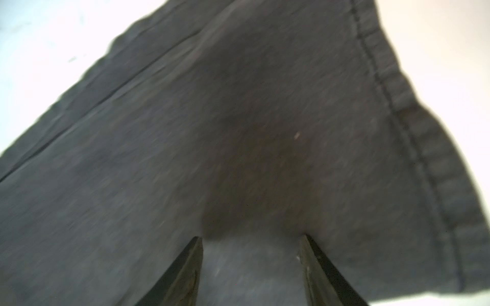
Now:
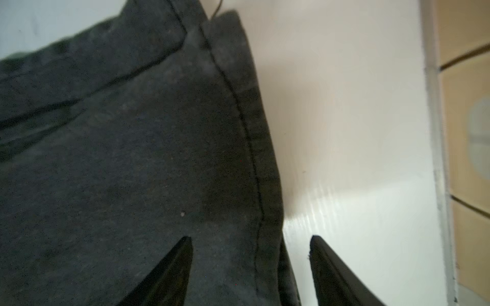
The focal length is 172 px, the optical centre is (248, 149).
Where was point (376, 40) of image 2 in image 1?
out of view
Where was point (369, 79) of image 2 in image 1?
out of view
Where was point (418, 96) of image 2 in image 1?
out of view
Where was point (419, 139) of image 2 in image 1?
out of view
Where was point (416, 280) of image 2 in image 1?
out of view
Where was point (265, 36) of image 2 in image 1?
out of view
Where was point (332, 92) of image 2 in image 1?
out of view
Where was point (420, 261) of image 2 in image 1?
out of view
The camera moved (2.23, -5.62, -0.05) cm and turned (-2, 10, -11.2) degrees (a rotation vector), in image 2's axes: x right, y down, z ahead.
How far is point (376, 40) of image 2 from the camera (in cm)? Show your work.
Same point in image 1: out of view, so can't triangulate
Depth by eye ≈ 10.8 cm
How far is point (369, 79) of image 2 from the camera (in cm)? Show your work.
Same point in image 1: out of view, so can't triangulate
Depth by eye ≈ 11.1 cm
